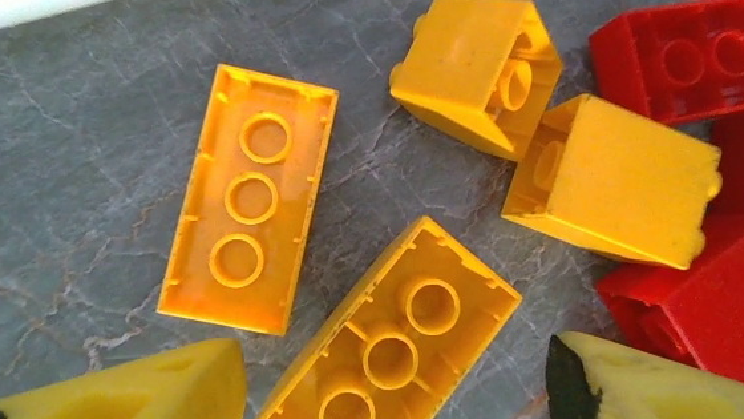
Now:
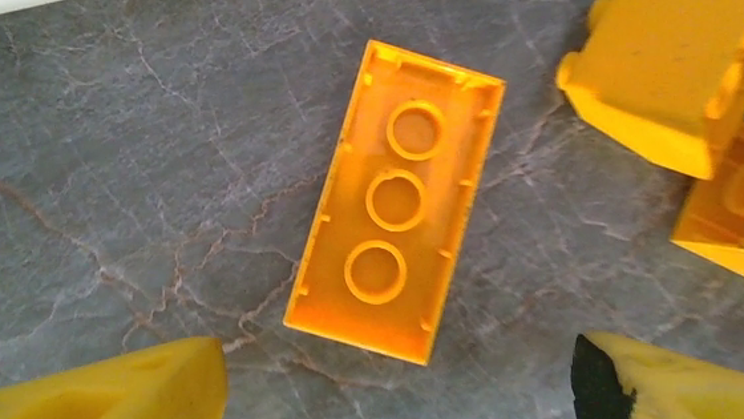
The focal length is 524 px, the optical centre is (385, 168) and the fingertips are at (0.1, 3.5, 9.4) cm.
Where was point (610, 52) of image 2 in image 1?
[423, 61]
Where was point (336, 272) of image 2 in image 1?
[203, 263]
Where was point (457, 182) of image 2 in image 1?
[304, 179]
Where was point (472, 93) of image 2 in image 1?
[316, 103]
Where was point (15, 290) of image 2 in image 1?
out of view
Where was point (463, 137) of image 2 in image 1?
[309, 141]
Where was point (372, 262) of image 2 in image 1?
[235, 253]
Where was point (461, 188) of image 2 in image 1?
[308, 183]
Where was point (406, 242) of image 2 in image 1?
[262, 233]
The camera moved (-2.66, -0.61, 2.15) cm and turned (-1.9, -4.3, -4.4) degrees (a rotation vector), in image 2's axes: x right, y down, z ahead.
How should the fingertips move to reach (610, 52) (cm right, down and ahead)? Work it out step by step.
Same point in image 1: (423, 61)
Lens distortion: small
Corrected for the turn = (423, 61) rotated by (1.9, 4.3, 4.4) degrees = (472, 47)
Shift in x = 472 - 610 = -138 px
Pixels from centre = 472 - 385 = 87 px
Depth = (focal length · move right - pixels from centre · move ahead) / shift = (524 · (-2.66) - 87 · 2.15) / (-138) = (-1393.84 - 187.05) / (-138) = -1580.89 / (-138) = 11.5 cm
Right of the camera = (x - centre x) · depth / focal length = (610 - 385) · 11.5 / 524 = 4.9 cm
Down from the camera = (y - centre y) · depth / focal length = (52 - 168) · 11.5 / 524 = -2.5 cm
Offset = (right, down, depth) - fingertips = (4.9, -2.5, 11.5) - (0.1, 3.5, 9.4) = (4.8, -6.0, 2.1) cm
Would closing now pinch that exact spot? no
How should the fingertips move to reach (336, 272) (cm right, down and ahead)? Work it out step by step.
Same point in image 1: (203, 263)
Lens distortion: small
Corrected for the turn = (203, 263) rotated by (1.9, 4.3, 4.4) degrees = (241, 231)
Shift in x = 241 - 336 = -95 px
Pixels from centre = 241 - 385 = -144 px
Depth = (focal length · move right - pixels from centre · move ahead) / shift = (524 · (-2.66) - (-144) · 2.15) / (-95) = (-1393.84 - (-309.6)) / (-95) = -1084.24 / (-95) = 11.4 cm
Right of the camera = (x - centre x) · depth / focal length = (336 - 385) · 11.4 / 524 = -1.1 cm
Down from the camera = (y - centre y) · depth / focal length = (272 - 168) · 11.4 / 524 = 2.3 cm
Offset = (right, down, depth) - fingertips = (-1.1, 2.3, 11.4) - (0.1, 3.5, 9.4) = (-1.2, -1.2, 2.0) cm
Would closing now pinch that exact spot? no
